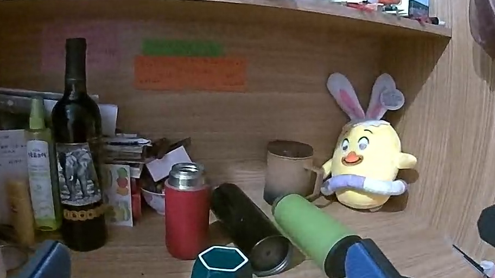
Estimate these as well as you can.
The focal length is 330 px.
To fix the centring error on the dark wine bottle at column 77, row 133, should the camera be rotated left or right? Answer: left
On a mirror-reversed display of this view, which side of the red flask at column 186, row 189 would the dark wine bottle at column 77, row 133 show up on, right or left? Answer: right
If the photo were flipped upside down, which of the dark wine bottle at column 77, row 133 or the red flask at column 186, row 189 would end up nearer the bottom edge? Answer: the dark wine bottle
